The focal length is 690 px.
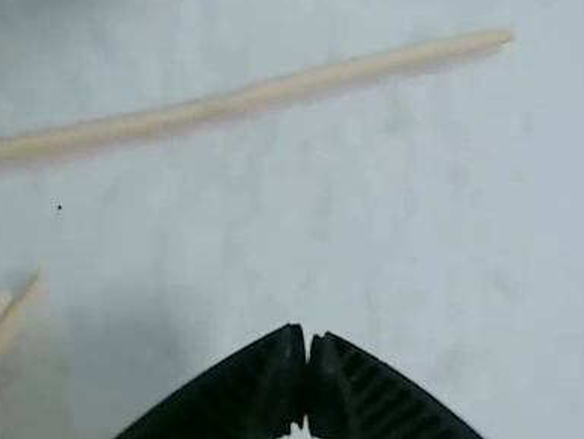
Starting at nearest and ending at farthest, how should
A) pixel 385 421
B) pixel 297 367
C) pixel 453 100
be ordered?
pixel 385 421 < pixel 297 367 < pixel 453 100

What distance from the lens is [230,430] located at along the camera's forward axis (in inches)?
4.00

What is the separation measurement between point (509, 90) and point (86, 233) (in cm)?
12.7

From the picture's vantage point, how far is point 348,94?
0.192 meters

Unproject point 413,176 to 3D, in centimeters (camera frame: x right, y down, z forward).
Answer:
(3.3, -1.2, 18.8)

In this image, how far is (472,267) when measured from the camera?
18.3cm

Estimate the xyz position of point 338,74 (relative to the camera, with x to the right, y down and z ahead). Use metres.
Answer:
(0.013, -0.040, 0.193)

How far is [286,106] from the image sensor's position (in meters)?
0.187

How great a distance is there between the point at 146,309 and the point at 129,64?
0.211 ft

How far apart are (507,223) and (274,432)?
0.104 meters

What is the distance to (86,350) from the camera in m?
0.156

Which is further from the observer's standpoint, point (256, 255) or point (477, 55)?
point (477, 55)

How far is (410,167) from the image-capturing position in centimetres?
18.9

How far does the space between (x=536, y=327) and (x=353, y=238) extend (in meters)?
0.055

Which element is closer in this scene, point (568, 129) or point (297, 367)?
point (297, 367)

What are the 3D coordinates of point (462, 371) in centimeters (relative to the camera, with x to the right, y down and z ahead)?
(4.4, 3.9, 17.2)

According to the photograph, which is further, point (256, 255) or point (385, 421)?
point (256, 255)

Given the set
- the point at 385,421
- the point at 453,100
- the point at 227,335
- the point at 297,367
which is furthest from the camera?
the point at 453,100

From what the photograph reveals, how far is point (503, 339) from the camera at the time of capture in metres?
0.177

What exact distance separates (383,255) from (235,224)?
0.129 feet

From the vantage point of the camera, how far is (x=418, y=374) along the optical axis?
0.170 meters

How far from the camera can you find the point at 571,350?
18.0 centimetres
